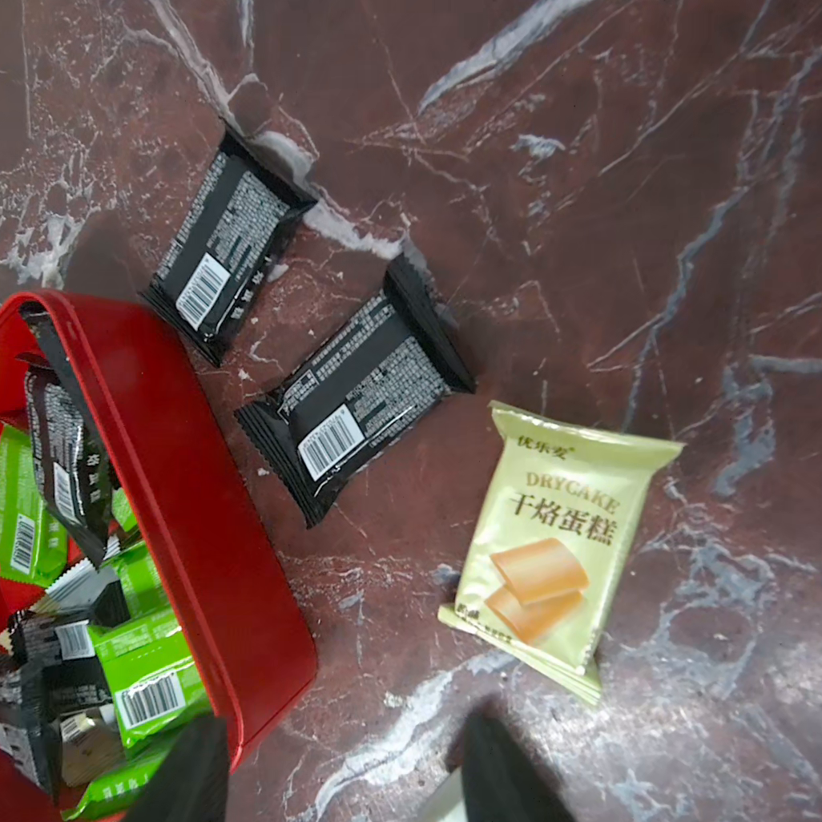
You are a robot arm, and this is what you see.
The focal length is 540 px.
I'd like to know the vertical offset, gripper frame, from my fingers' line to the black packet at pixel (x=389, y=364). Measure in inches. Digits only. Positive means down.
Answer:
-0.9
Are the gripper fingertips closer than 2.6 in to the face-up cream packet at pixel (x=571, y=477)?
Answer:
Nope
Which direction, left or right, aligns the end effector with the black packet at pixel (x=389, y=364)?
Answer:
right
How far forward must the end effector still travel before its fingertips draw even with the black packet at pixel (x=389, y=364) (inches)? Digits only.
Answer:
4.6
